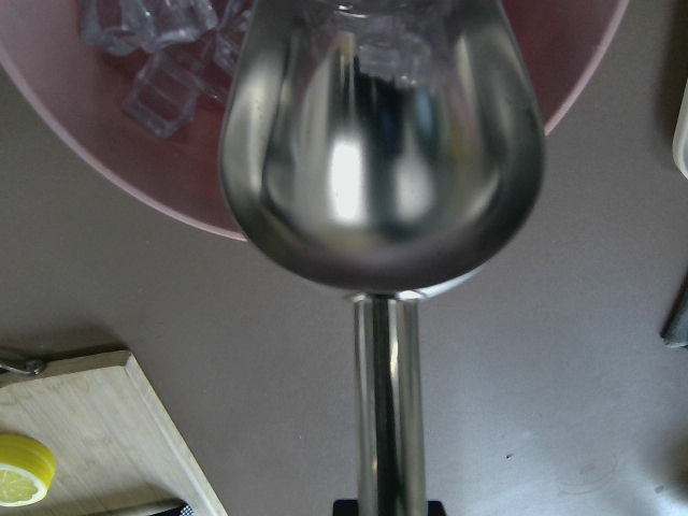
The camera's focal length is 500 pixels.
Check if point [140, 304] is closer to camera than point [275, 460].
yes
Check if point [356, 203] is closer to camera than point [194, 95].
yes
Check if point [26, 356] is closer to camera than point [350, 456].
yes
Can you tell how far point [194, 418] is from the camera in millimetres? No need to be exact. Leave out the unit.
395
